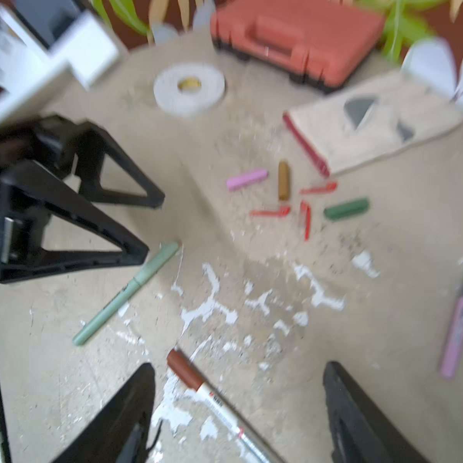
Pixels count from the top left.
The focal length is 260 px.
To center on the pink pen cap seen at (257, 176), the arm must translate right.
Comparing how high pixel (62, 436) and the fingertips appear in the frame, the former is lower.
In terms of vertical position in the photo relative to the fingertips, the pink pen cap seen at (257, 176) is further up.
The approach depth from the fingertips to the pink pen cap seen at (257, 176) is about 0.28 meters.
